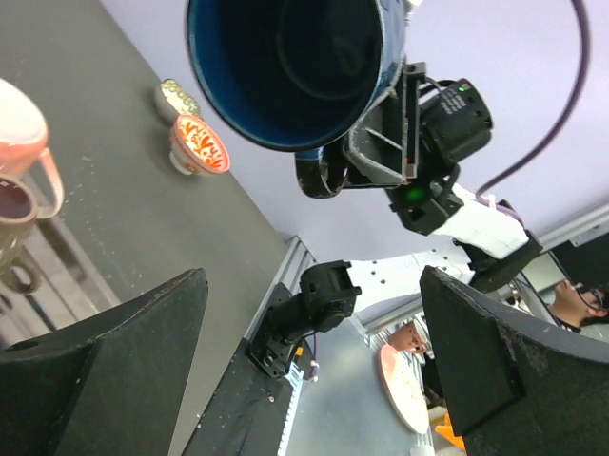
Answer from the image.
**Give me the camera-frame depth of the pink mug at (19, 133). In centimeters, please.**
Close to 28.5 centimeters.

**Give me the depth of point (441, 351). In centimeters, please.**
Close to 12.3 centimeters.

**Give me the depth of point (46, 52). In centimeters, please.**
Close to 49.8 centimeters.

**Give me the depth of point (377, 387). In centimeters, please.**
Close to 81.7 centimeters.

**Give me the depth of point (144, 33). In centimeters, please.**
Close to 76.0 centimeters.

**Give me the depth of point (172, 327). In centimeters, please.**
Close to 11.4 centimeters.

